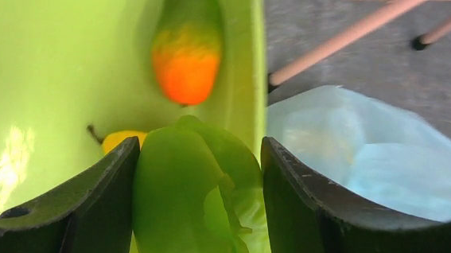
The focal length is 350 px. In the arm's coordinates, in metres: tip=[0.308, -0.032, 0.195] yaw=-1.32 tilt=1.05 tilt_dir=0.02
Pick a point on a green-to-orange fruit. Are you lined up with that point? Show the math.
Green-to-orange fruit: pixel (185, 42)
Spot straight below the gripper: (201, 145)
Offset right in the picture ≈ 0.036 m (measured parallel to the ground, though from here the point appears left of the landing spot)
Offset up in the picture ≈ 0.087 m
Picture right, in the arm's axes = (cos(yaw), sin(yaw)) = (cos(-1.32), sin(-1.32)) = (0.248, -0.969)
Picture up, in the arm's axes = (-sin(yaw), cos(yaw)) = (0.969, 0.248)
Move = offset right × picture right + offset up × picture up = 0.036 × (0.248, -0.969) + 0.087 × (0.969, 0.248) = (0.093, -0.013) m
Target = tip + move = (0.308, -0.032) + (0.093, -0.013) = (0.401, -0.045) m
Distance to move = √(0.093² + (-0.013)²) = 0.094 m
Lined up (within 0.02 m)? 0.094 ≥ 0.02, so no
